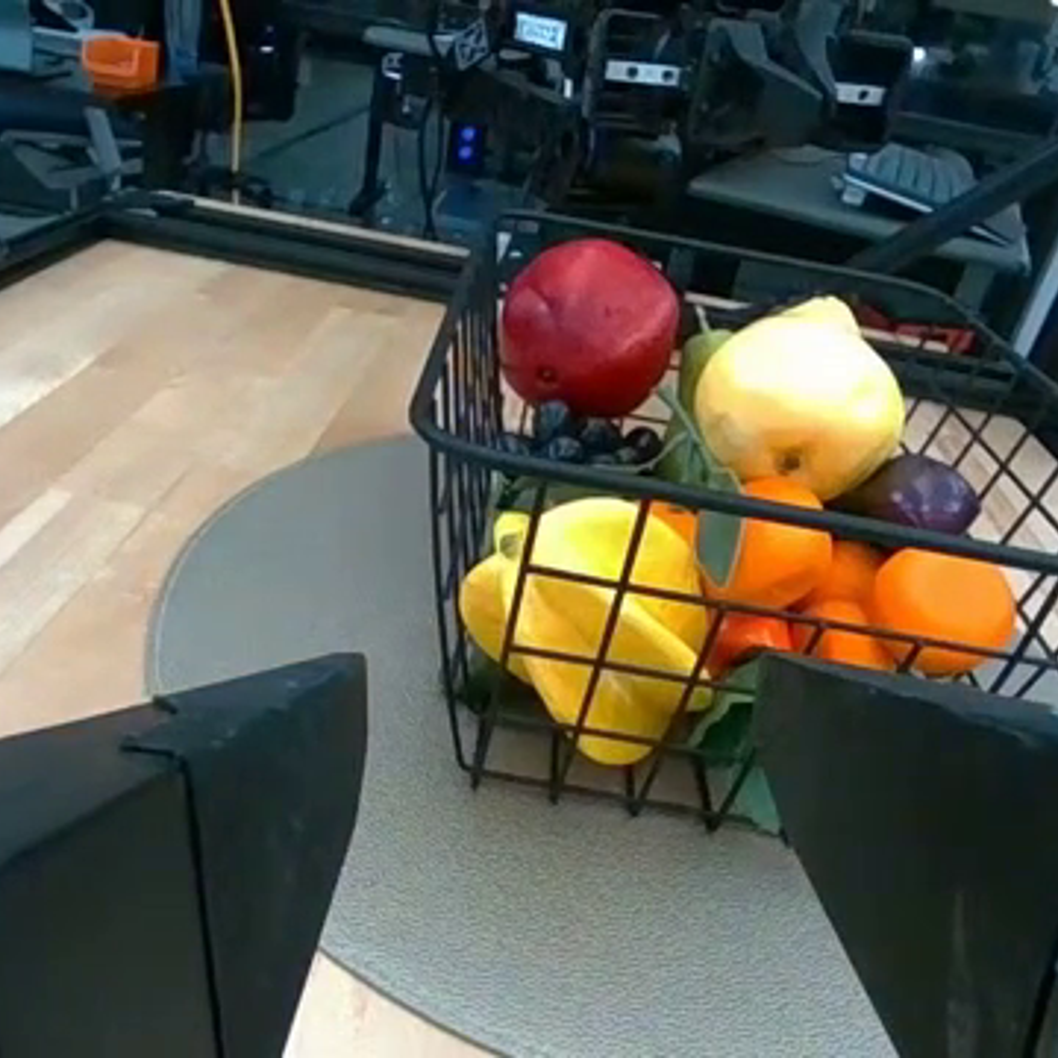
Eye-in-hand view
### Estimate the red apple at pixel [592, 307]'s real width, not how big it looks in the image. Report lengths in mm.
82

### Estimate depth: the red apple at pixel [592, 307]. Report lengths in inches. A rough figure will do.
17

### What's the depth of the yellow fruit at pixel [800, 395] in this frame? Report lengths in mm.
351

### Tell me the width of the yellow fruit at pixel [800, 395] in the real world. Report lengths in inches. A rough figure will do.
3

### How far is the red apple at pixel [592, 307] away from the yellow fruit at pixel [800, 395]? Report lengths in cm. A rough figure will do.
12

